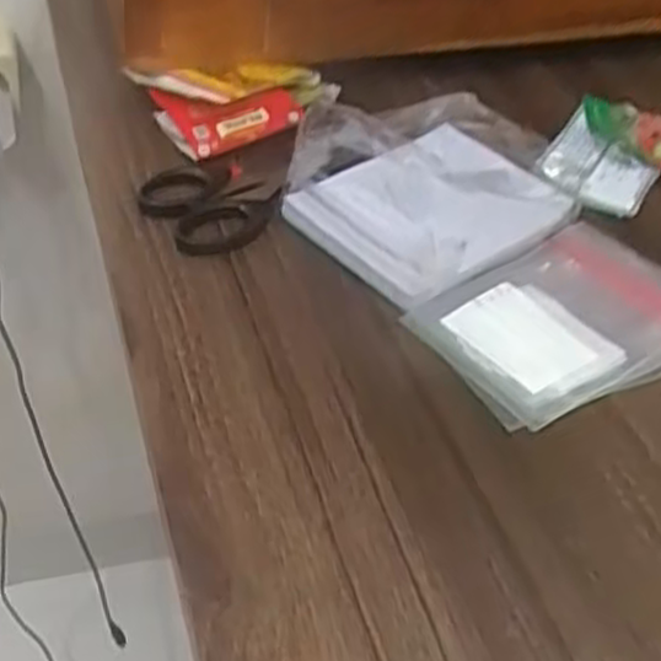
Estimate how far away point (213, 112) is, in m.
0.456
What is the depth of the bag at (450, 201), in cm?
41.5
